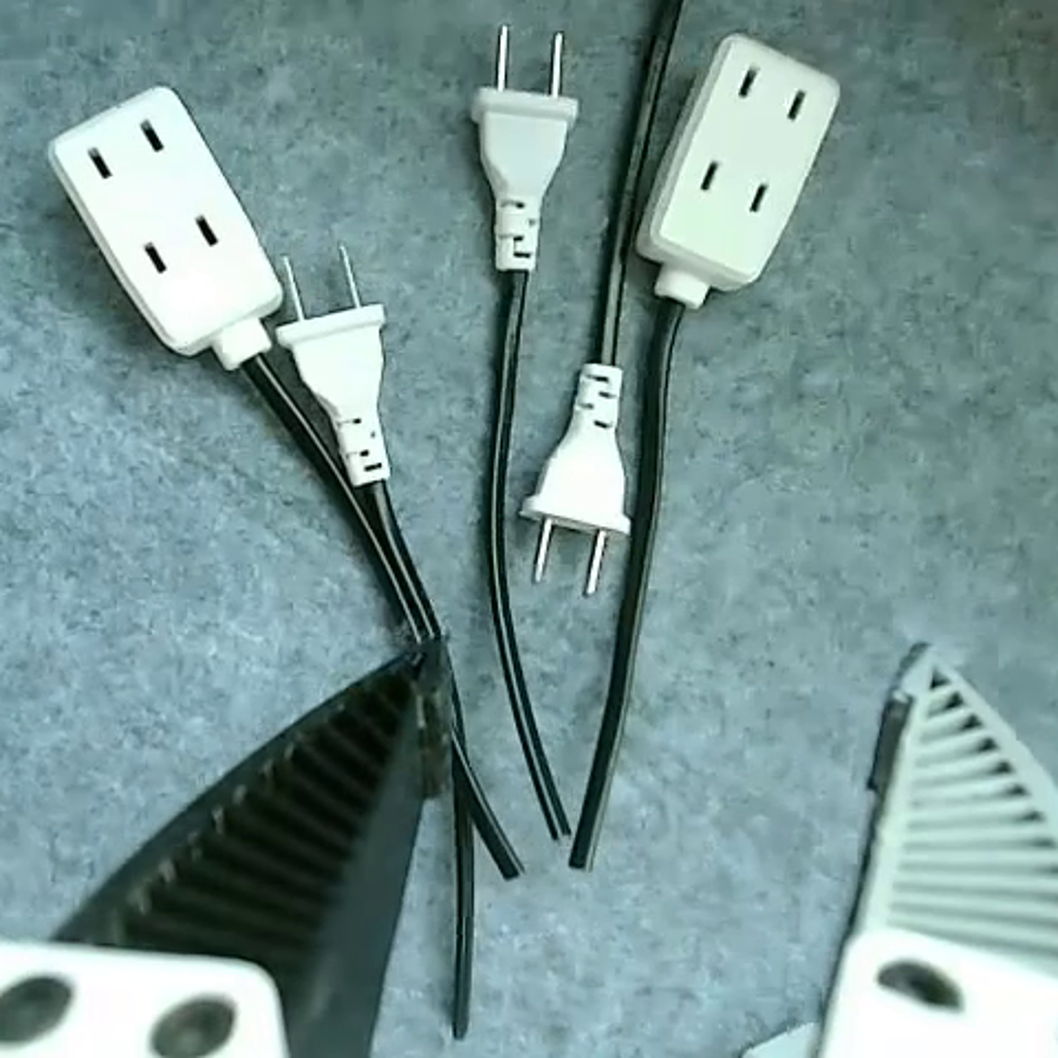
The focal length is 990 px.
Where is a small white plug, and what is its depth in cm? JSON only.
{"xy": [527, 126], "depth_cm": 22.3}
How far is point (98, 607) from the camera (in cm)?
22.2
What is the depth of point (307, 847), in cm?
9.4
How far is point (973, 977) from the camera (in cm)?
7.2
